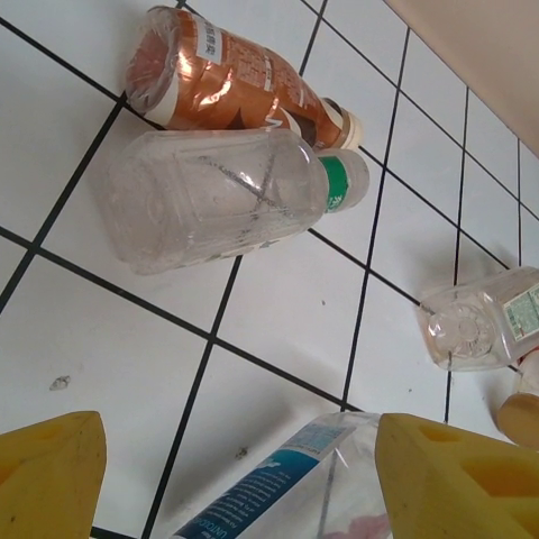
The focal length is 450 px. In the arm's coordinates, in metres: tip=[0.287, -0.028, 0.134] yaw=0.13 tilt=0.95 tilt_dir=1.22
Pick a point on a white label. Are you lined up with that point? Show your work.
White label: at (209, 39)
Spot straight below the gripper: (81, 432)
Gap right in the image ≈ 0.020 m
Gap up in the image ≈ 0.173 m
Image right, in the arm's axes = (cos(yaw), sin(yaw)) = (cos(0.13), sin(0.13)) = (0.992, 0.130)
Image up, in the arm's axes = (-sin(yaw), cos(yaw)) = (-0.130, 0.992)
Move = gap right × image right + gap up × image up = 0.020 × (0.992, 0.130) + 0.173 × (-0.130, 0.992) = (-0.003, 0.174) m
Target = tip + move = (0.287, -0.028) + (-0.003, 0.174) = (0.284, 0.146) m
Length of the move = √((-0.003)² + 0.174²) = 0.174 m
Lined up (within 0.02 m)? 0.174 ≥ 0.02, so no
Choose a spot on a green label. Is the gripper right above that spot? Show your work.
Green label: at (531, 311)
Spot straight below the gripper: (81, 432)
Gap right in the image ≈ 0.287 m
Gap up in the image ≈ 0.081 m
Image right, in the arm's axes = (cos(yaw), sin(yaw)) = (cos(0.13), sin(0.13)) = (0.992, 0.130)
Image up, in the arm's axes = (-sin(yaw), cos(yaw)) = (-0.130, 0.992)
Move = gap right × image right + gap up × image up = 0.287 × (0.992, 0.130) + 0.081 × (-0.130, 0.992) = (0.274, 0.118) m
Target = tip + move = (0.287, -0.028) + (0.274, 0.118) = (0.561, 0.090) m
Length of the move = √(0.274² + 0.118²) = 0.298 m
Lined up (within 0.02 m)? 0.298 ≥ 0.02, so no
